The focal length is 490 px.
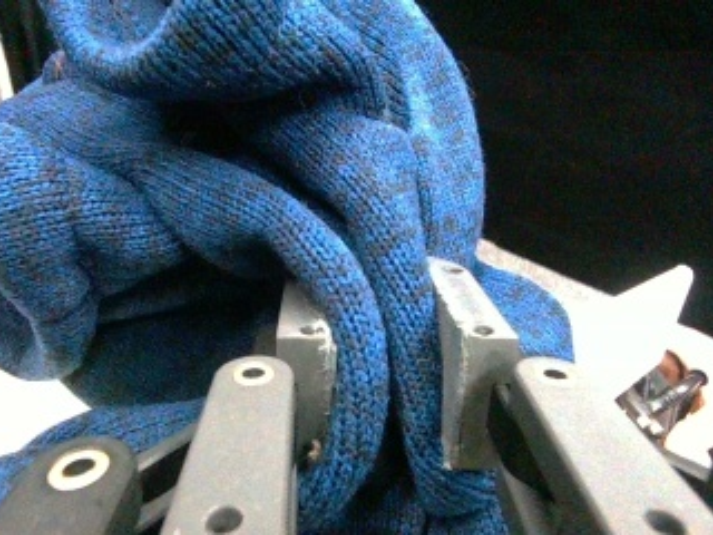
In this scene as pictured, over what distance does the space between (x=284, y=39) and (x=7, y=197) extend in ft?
0.172

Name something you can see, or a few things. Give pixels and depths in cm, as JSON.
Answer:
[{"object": "knit", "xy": [192, 188], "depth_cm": 8.6}]

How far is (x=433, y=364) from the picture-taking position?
0.285 ft

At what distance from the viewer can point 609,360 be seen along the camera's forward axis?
29.2 cm

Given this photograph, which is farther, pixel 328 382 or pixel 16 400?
pixel 16 400

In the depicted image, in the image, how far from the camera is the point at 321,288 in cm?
8.2

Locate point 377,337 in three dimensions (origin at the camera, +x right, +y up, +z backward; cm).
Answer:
(0.3, -1.2, -8.2)

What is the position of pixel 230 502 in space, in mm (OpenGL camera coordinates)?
(-13, -24, -49)

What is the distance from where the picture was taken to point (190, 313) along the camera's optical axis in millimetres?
118

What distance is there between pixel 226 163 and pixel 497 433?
6.6cm

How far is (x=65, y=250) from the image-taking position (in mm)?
83

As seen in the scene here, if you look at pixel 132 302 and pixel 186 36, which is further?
pixel 132 302

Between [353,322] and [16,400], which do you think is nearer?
[353,322]

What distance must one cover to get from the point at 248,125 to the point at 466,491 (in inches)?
3.08

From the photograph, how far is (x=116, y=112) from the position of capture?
3.63 inches

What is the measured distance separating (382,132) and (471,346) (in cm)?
4.2

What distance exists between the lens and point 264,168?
0.093 meters

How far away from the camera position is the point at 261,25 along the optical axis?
7.5 cm
